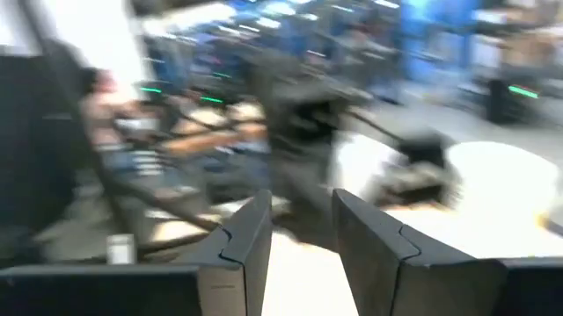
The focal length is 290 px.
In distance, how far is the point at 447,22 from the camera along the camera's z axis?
3.724 meters

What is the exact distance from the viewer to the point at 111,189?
1.908ft

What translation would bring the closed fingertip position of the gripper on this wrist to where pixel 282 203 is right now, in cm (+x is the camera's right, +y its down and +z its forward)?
(-0.9, 1.6, 10.1)

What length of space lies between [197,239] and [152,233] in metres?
0.163

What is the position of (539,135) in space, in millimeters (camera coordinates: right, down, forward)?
(2430, -190, 2650)

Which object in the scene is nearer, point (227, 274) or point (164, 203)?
point (227, 274)

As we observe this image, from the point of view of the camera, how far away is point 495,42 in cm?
333.9

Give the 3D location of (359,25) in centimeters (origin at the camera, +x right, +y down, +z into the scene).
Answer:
(110.1, -182.3, 396.0)

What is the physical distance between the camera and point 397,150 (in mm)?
216

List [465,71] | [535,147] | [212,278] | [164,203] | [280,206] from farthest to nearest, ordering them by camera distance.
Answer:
[465,71] → [535,147] → [164,203] → [280,206] → [212,278]

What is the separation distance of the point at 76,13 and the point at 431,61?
437.6 cm

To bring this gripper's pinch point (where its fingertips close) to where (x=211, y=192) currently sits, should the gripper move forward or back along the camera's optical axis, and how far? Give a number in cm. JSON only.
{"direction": "forward", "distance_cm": 10.8}

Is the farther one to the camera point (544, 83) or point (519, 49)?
point (519, 49)

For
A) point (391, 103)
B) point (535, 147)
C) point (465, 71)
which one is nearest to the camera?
point (535, 147)

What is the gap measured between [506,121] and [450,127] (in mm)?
503

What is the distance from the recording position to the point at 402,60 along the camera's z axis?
13.613 ft

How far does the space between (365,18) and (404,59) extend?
32.08 inches

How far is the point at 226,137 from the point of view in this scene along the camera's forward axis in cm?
162.2

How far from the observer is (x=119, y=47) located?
10.538ft

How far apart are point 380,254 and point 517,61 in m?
4.285

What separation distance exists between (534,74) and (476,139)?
83.4cm

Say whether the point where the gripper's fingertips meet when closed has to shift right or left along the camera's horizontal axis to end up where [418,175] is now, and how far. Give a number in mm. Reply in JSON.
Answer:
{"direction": "right", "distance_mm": 94}

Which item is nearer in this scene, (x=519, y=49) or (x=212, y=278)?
(x=212, y=278)

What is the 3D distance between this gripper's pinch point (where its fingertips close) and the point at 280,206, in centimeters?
10.5

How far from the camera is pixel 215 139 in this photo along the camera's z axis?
162.2cm

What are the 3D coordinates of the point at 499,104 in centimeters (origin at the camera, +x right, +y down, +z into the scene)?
(229.7, -54.5, 296.8)

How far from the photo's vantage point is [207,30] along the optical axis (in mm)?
3628
